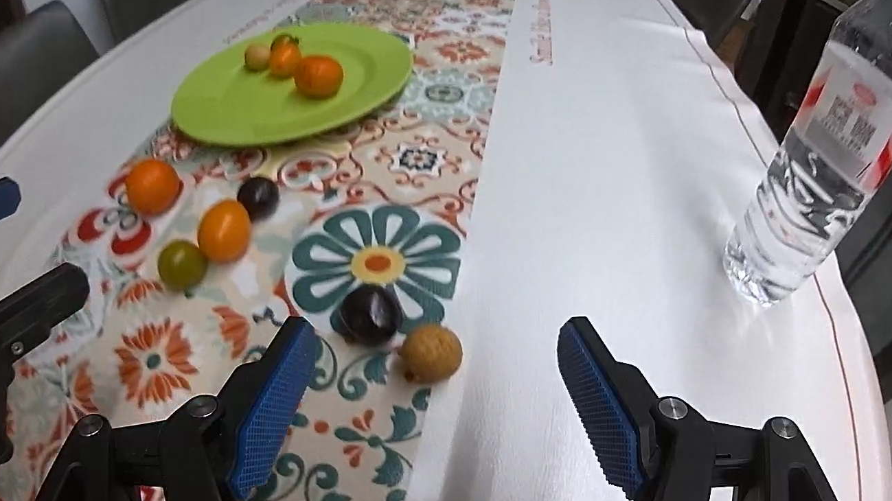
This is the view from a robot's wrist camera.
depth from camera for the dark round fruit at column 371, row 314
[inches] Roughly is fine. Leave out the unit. 7
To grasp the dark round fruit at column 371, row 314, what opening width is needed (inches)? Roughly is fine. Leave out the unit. 1
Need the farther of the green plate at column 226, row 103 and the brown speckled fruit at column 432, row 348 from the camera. green plate
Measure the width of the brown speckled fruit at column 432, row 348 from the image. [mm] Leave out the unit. 24
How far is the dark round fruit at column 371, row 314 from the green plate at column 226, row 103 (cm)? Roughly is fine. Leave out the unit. 25
